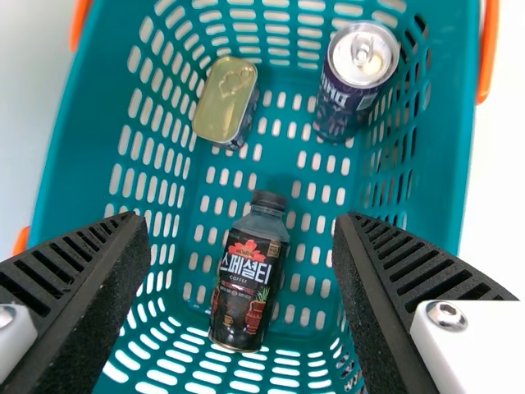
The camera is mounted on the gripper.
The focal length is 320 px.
object width the coffee bottle	0.065 m.
the coffee bottle length estimate	0.161 m.
